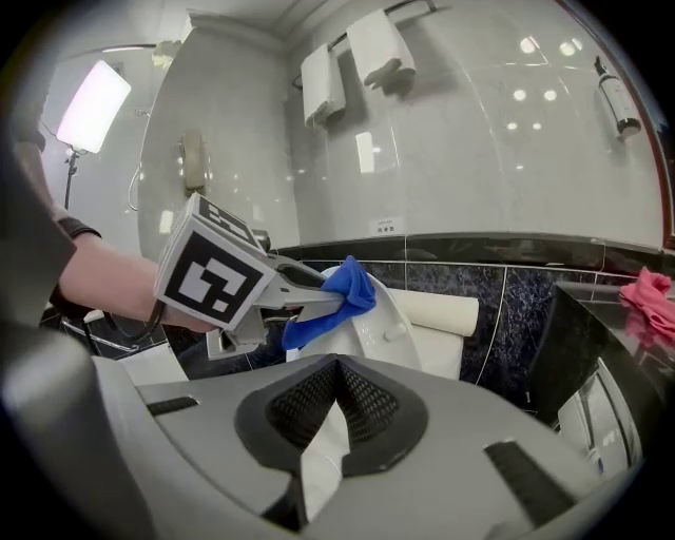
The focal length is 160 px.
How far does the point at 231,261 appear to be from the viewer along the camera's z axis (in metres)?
0.086

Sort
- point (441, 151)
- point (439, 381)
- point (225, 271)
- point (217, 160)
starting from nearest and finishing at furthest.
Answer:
point (439, 381), point (225, 271), point (441, 151), point (217, 160)

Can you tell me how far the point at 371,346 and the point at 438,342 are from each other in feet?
0.582

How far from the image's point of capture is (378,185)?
1.269ft

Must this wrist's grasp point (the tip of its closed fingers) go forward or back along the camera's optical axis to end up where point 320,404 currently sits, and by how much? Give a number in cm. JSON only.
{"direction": "back", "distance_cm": 2.5}

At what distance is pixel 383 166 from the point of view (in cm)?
36.1

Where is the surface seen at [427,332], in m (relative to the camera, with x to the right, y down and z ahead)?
(0.196, 0.127, 0.314)

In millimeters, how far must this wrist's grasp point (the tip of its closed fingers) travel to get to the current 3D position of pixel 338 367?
14

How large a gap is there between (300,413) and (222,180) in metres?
0.652

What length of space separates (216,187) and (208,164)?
0.088 meters

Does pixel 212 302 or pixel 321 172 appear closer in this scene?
pixel 212 302

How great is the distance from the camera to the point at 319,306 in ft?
0.575

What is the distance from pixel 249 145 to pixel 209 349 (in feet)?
2.290

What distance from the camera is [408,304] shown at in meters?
0.347

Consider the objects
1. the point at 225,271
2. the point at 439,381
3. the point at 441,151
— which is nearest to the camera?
the point at 439,381

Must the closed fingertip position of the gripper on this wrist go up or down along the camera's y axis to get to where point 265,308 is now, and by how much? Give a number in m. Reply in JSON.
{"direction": "up", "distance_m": 0.024}

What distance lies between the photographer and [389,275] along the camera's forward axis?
432 millimetres

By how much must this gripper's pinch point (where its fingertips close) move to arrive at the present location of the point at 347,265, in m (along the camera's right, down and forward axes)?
(0.018, -0.066, 0.098)

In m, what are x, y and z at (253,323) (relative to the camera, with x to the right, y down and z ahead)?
(-0.072, 0.041, 0.123)

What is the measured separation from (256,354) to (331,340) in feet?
1.451

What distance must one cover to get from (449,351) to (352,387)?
0.937ft

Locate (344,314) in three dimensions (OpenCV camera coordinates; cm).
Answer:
(0.7, 5.3, 21.0)

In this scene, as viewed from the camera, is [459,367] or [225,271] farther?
[459,367]

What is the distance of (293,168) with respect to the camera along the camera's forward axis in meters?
0.595

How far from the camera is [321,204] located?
0.542 metres

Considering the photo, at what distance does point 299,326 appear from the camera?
22.1 cm

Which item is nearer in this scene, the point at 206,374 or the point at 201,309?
the point at 201,309
